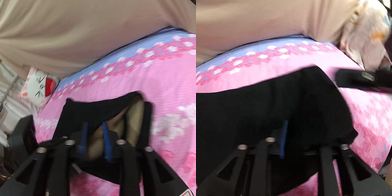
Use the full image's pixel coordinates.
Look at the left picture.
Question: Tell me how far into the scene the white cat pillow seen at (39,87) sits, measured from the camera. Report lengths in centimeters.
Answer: Approx. 74.3 centimeters

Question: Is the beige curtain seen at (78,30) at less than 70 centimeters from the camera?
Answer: Yes

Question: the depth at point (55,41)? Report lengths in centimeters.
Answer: Approx. 37.8 centimeters

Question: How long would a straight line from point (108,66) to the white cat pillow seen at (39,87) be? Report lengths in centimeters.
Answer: Approx. 66.6 centimeters

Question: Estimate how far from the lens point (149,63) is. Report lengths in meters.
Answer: Approx. 0.267 meters

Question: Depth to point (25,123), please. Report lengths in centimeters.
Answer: Approx. 10.5 centimeters

